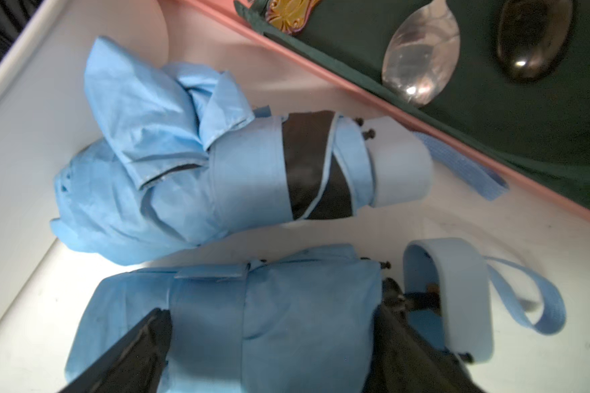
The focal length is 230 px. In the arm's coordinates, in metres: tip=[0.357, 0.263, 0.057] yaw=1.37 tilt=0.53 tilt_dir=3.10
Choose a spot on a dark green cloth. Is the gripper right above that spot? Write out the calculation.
Dark green cloth: at (526, 122)
Where the gripper would land: (270, 319)
Offset right in the picture ≈ 0.138 m
Offset up in the picture ≈ 0.088 m
Picture right, in the arm's axes = (cos(yaw), sin(yaw)) = (cos(1.37), sin(1.37)) = (0.199, 0.980)
Picture up, in the arm's axes = (-sin(yaw), cos(yaw)) = (-0.980, 0.199)
Move = offset right × picture right + offset up × picture up = 0.138 × (0.199, 0.980) + 0.088 × (-0.980, 0.199) = (-0.059, 0.153) m
New position = tip + move = (0.357, 0.263) + (-0.059, 0.153) = (0.298, 0.416) m
Length of the move = √((-0.059)² + 0.153²) = 0.164 m
Lined up (within 0.02 m)? 0.164 ≥ 0.02, so no
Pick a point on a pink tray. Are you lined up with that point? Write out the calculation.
Pink tray: at (218, 11)
Where the gripper would land: (270, 319)
Offset right in the picture ≈ -0.040 m
Offset up in the picture ≈ 0.163 m
Picture right, in the arm's axes = (cos(yaw), sin(yaw)) = (cos(1.37), sin(1.37)) = (0.199, 0.980)
Picture up, in the arm's axes = (-sin(yaw), cos(yaw)) = (-0.980, 0.199)
Move = offset right × picture right + offset up × picture up = -0.040 × (0.199, 0.980) + 0.163 × (-0.980, 0.199) = (-0.168, -0.007) m
New position = tip + move = (0.357, 0.263) + (-0.168, -0.007) = (0.189, 0.256) m
Length of the move = √((-0.168)² + (-0.007)²) = 0.168 m
Lined up (within 0.02 m)? 0.168 ≥ 0.02, so no
